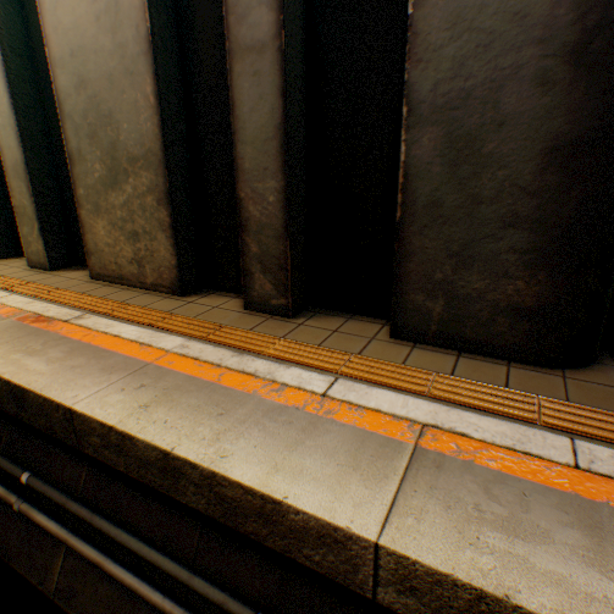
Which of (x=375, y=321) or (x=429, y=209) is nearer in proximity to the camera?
(x=429, y=209)

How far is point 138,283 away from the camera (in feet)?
15.5

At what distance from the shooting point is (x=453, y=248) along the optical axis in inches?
112

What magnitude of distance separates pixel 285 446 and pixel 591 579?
1.35m

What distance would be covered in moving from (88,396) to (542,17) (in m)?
3.63

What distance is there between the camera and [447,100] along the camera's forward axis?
2.56m

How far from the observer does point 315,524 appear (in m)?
1.74

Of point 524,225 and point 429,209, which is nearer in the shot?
point 524,225

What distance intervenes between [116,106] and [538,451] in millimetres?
4681

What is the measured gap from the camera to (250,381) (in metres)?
2.73

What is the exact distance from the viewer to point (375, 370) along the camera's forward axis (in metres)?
2.81

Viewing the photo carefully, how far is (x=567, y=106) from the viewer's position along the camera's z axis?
2.28 metres

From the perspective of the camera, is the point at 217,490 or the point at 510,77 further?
the point at 510,77

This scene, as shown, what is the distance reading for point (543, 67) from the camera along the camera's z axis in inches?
89.4

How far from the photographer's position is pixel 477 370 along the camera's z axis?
2801 millimetres

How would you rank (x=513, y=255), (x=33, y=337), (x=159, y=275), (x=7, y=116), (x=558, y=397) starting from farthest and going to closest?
1. (x=7, y=116)
2. (x=159, y=275)
3. (x=33, y=337)
4. (x=513, y=255)
5. (x=558, y=397)

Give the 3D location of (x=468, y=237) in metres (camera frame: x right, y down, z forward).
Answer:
(1.16, -0.50, 2.78)

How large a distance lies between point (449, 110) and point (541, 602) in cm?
263

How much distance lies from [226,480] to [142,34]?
3931 millimetres

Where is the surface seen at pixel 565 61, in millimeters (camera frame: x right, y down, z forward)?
(1514, -1435, 2214)

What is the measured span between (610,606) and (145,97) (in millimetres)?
4711

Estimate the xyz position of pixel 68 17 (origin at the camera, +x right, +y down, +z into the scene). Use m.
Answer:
(-2.45, -2.98, 3.93)

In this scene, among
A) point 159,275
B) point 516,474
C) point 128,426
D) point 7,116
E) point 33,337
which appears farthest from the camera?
point 7,116
